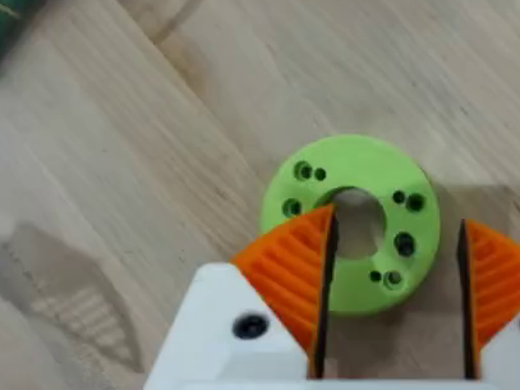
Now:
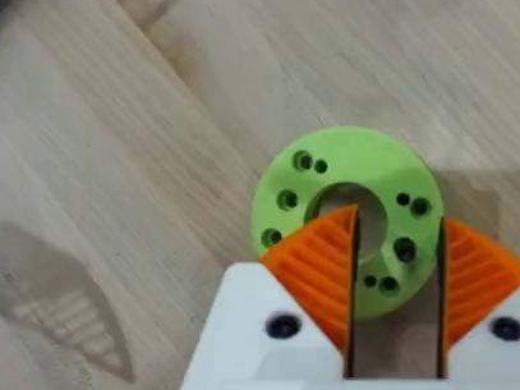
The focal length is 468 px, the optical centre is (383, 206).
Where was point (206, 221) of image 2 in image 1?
[212, 221]
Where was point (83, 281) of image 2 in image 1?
[97, 278]
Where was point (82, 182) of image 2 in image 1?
[97, 185]
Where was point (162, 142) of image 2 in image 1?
[172, 147]
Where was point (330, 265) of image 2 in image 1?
moved
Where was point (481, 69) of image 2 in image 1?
[468, 77]
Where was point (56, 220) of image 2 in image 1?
[73, 221]
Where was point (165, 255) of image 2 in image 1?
[174, 252]
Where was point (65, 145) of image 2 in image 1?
[82, 150]
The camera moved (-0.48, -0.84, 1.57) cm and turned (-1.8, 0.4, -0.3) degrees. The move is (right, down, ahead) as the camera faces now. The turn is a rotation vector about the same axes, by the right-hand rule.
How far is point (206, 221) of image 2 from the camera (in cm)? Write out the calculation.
In image 1: (212, 221)
Lens distortion: small
Without the rotation = (212, 221) rotated by (1.8, -0.4, 0.3) degrees = (208, 205)
Disparity in y = 205 − 221 = -16 px
Pixels from centre = 205 − 206 = -1 px
Depth = (focal length × move down − pixels from centre × move ahead) / disparity = (468 × (-0.84) − (-1) × 1.57) / (-16) = (-393.12 − (-1.57)) / (-16) = -391.55 / (-16) = 24.5 cm
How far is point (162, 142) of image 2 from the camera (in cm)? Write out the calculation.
In image 1: (172, 147)
Lens distortion: small
Without the rotation = (172, 147) rotated by (1.8, -0.4, 0.3) degrees = (167, 131)
Disparity in y = 131 − 142 = -11 px
Pixels from centre = 131 − 206 = -75 px
Depth = (focal length × move down − pixels from centre × move ahead) / disparity = (468 × (-0.84) − (-75) × 1.57) / (-11) = (-393.12 − (-117.75)) / (-11) = -275.37 / (-11) = 25.0 cm
